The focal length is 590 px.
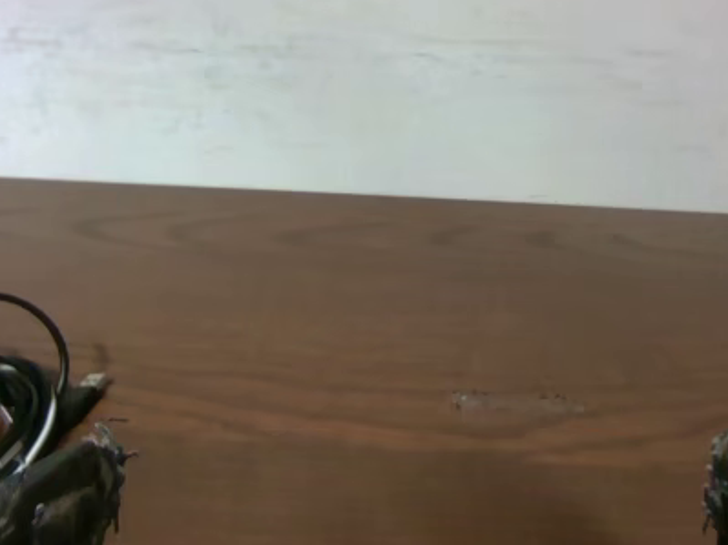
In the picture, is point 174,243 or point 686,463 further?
point 174,243

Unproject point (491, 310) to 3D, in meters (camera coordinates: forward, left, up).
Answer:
(0.431, -0.094, -0.028)

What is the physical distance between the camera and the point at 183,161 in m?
0.629

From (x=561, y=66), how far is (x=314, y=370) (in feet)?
1.187

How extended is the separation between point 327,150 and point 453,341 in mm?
280

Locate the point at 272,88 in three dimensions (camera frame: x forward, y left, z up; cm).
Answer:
(57.8, 8.6, 17.6)

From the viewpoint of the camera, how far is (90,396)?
1.167ft

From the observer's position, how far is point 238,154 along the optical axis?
2.025 ft

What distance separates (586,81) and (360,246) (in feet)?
0.849

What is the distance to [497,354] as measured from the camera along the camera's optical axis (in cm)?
38.8

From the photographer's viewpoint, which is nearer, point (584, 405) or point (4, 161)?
point (584, 405)

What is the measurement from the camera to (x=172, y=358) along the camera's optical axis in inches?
15.46

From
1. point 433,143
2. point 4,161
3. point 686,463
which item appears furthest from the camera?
point 4,161

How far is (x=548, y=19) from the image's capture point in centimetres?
51.5

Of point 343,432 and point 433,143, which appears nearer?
point 343,432

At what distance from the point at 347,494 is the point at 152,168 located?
461 millimetres

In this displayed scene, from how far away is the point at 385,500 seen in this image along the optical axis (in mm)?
291

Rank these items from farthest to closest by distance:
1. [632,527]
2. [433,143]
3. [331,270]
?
1. [433,143]
2. [331,270]
3. [632,527]

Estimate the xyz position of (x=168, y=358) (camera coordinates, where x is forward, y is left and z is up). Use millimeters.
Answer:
(393, 126, -56)

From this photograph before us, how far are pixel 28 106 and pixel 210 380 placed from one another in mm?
421

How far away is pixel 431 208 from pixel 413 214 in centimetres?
2.2

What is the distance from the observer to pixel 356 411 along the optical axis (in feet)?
1.133

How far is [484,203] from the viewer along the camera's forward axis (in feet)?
1.966
